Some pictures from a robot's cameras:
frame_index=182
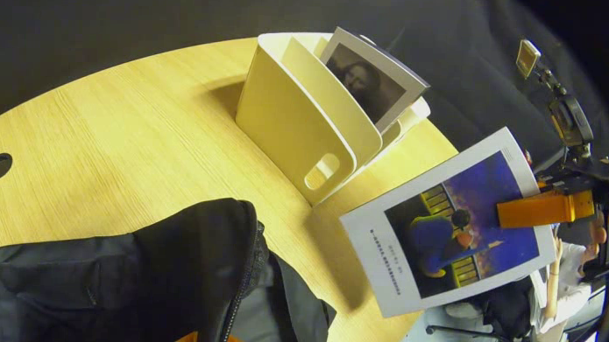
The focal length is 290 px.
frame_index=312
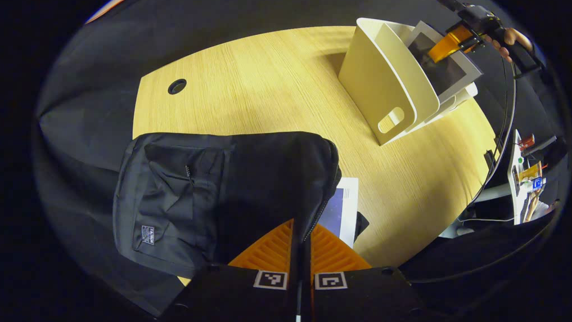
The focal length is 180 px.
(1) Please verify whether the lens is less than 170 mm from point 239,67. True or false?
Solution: False
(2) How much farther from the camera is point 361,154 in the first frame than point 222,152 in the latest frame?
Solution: 150 mm
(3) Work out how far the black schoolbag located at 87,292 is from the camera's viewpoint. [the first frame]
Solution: Approx. 196 mm
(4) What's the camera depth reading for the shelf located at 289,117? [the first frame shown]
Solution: Approx. 391 mm
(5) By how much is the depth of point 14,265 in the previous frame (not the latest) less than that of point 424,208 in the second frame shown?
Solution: 151 mm
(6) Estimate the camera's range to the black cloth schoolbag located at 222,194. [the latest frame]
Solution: Approx. 270 mm
